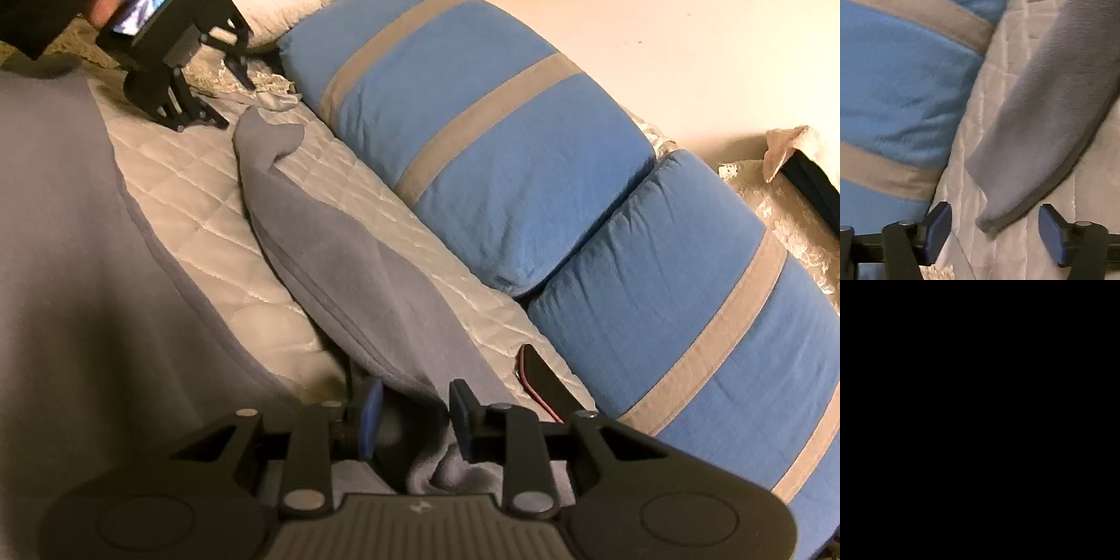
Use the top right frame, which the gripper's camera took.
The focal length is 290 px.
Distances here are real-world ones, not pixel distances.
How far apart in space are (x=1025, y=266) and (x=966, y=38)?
0.258 metres

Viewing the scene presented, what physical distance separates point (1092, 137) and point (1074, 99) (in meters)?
0.025

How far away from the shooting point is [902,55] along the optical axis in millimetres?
315

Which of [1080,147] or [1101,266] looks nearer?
[1101,266]

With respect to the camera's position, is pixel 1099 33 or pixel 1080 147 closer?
pixel 1099 33

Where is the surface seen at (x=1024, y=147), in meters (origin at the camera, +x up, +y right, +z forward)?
(-0.004, 0.027, 0.173)

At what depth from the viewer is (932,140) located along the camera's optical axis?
0.350m

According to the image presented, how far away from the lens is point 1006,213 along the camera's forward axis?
194 millimetres

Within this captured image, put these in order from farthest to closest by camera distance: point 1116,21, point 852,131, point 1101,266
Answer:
point 852,131, point 1116,21, point 1101,266

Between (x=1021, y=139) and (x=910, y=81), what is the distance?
194 mm

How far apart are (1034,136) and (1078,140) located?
29mm

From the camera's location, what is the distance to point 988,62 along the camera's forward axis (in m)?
0.331

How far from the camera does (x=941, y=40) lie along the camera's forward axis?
32.0 centimetres

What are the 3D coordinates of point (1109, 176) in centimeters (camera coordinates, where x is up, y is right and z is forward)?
(-1.7, 6.2, 12.8)

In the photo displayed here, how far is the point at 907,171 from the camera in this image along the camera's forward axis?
346 mm

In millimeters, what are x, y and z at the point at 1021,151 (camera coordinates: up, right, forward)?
(-7, 25, 177)

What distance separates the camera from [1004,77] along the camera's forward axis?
0.935 feet

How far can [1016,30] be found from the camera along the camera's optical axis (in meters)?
0.286

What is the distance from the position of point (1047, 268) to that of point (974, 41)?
0.268 metres

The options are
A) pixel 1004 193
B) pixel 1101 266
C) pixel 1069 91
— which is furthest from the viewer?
pixel 1004 193

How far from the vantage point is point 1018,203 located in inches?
7.13

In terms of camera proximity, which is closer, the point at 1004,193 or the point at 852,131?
the point at 1004,193

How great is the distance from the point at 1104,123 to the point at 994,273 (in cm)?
13.9
